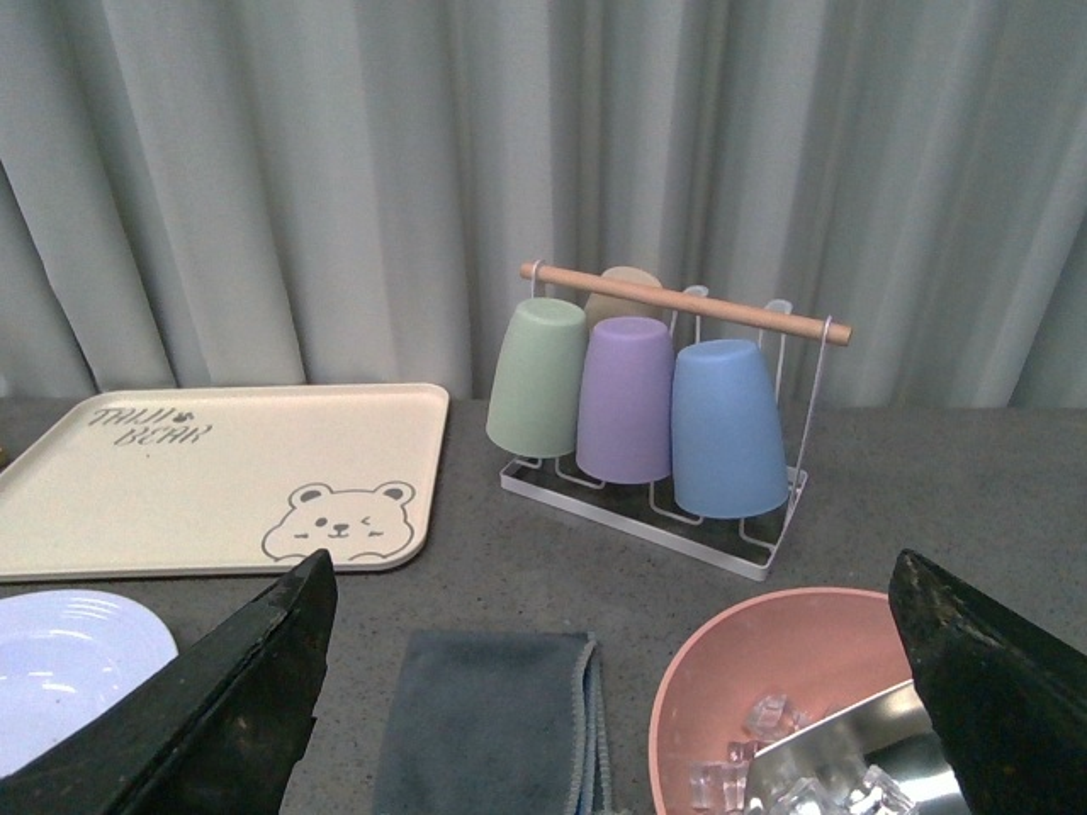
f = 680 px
From the gripper camera's point of view, where exactly is the green cup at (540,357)? Please answer with x, y, z in metres using the axes x right, y down, z forward. Answer: -0.002, -0.042, 0.488
